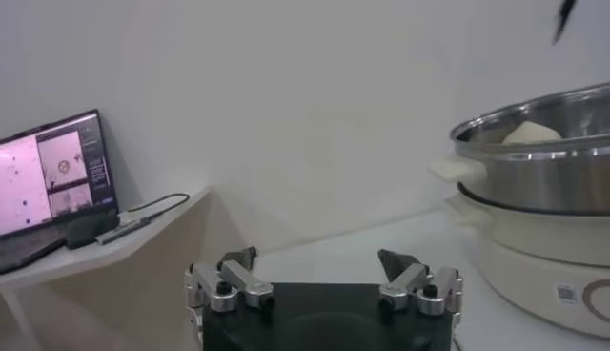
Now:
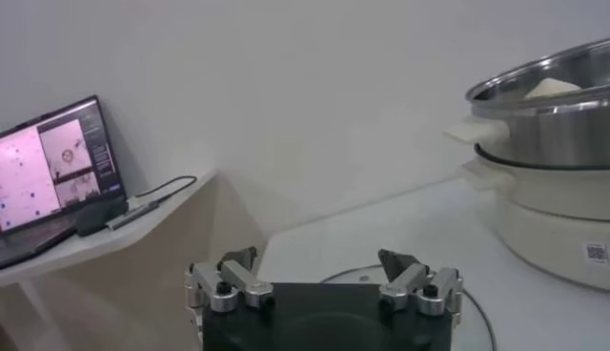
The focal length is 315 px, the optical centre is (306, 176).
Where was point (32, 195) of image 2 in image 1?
[25, 203]
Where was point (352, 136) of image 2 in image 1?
[344, 163]
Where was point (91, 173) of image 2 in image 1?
[86, 184]
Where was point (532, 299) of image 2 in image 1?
[507, 335]
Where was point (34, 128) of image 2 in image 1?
[33, 137]
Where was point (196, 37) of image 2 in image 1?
[199, 60]
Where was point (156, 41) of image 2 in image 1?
[160, 62]
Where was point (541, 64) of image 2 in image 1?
[520, 108]
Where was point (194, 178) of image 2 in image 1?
[187, 196]
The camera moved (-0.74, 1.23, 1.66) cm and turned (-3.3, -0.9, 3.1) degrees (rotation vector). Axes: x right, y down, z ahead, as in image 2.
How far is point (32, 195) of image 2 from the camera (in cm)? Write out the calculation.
Match in image 1: (25, 203)
Lens distortion: small
Without the rotation = (25, 203) rotated by (3.3, 0.9, -3.1) degrees = (36, 199)
Shift in x = 36 - 32 = 4 px, too small to triangulate
Depth ≈ 73.9 cm
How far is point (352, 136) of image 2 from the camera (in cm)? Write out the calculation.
Match in image 1: (344, 163)
Lens distortion: small
Without the rotation = (344, 163) rotated by (3.3, 0.9, -3.1) degrees = (348, 143)
Shift in y = 143 - 136 = 7 px, too small to triangulate
Depth ≈ 70.1 cm
